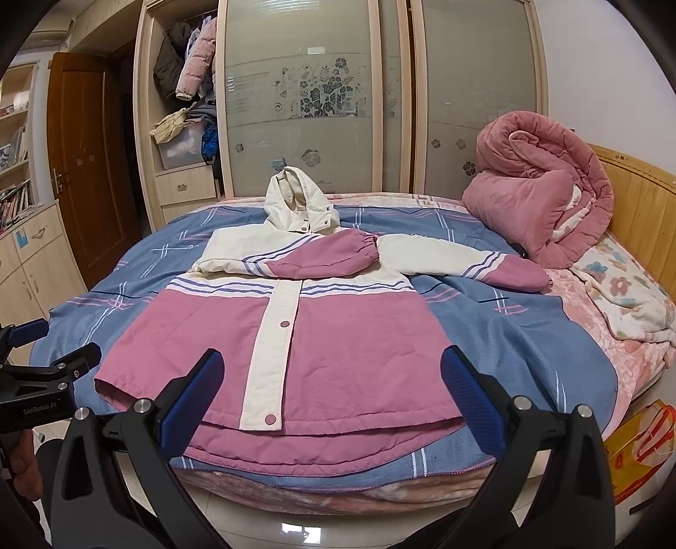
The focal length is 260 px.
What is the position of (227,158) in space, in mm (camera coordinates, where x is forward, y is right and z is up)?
(1172, -550, 607)

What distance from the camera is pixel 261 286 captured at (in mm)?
518

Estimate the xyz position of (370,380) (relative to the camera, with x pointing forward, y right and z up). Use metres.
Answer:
(0.316, 0.047, -0.136)

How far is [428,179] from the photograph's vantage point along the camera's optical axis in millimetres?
1228

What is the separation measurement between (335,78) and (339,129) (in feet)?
0.885

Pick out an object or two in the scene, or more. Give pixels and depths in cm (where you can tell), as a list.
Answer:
- wooden headboard (637, 198)
- jacket (295, 337): 38.6 cm
- rolled pink quilt (541, 198): 61.5 cm
- yellow bag (641, 448)

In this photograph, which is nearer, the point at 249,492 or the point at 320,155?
the point at 249,492

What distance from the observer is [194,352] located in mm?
343

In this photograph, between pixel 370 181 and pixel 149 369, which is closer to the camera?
pixel 149 369

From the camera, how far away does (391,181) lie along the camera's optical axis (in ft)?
4.171

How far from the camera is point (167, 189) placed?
130.7 cm

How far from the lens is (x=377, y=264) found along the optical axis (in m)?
0.577

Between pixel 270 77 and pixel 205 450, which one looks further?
pixel 270 77

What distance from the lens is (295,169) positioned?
2.720 feet

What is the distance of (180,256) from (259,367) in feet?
1.589

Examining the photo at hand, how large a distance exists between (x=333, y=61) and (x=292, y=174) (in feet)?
2.253

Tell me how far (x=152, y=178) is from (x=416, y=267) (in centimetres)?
159.0

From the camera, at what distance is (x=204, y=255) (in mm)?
570
